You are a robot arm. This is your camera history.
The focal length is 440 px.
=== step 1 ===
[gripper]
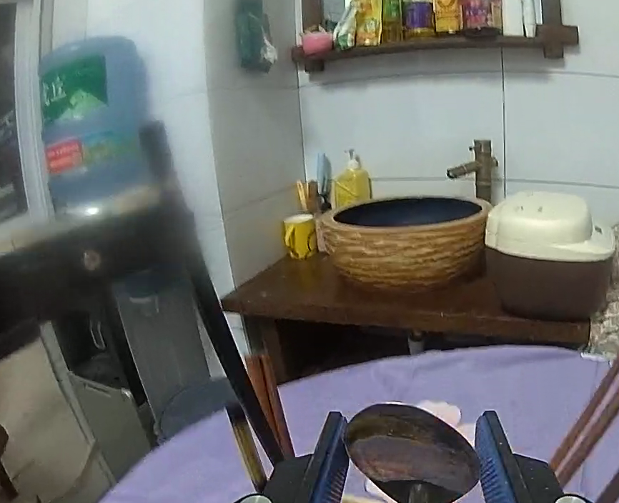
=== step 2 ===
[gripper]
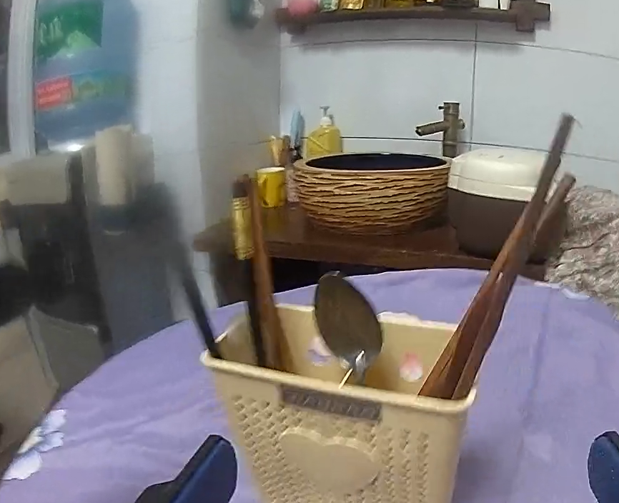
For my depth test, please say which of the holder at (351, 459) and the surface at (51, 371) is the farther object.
The surface at (51, 371) is further away.
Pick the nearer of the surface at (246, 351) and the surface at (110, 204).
The surface at (246, 351) is nearer.
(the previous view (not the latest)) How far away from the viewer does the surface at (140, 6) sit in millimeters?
Around 971 mm.
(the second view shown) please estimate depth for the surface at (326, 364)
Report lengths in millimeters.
272 mm.
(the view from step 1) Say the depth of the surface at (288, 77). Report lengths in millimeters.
It's 1223 mm away.
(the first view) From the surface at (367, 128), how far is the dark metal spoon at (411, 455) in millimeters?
They're about 1193 mm apart.
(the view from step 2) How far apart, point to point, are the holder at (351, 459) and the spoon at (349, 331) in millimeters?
roughly 67 mm
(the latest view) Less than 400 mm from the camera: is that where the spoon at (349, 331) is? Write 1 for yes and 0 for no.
1
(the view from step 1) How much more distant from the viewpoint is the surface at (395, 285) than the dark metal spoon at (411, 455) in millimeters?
The surface at (395, 285) sits 752 mm further back.
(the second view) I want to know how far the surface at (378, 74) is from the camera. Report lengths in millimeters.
That's 1199 mm.
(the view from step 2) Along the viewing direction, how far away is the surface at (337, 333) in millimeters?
Looks like 227 mm.
